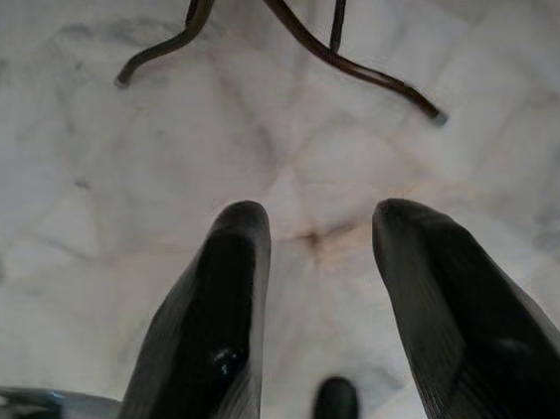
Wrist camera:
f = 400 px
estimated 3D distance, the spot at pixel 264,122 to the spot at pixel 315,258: 29.2 cm
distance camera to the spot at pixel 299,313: 67.6 cm
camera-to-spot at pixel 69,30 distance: 91.0 cm
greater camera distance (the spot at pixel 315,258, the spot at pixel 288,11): The spot at pixel 315,258
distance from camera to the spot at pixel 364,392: 63.1 cm
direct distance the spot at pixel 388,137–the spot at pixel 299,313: 35.9 cm
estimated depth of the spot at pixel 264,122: 79.5 cm
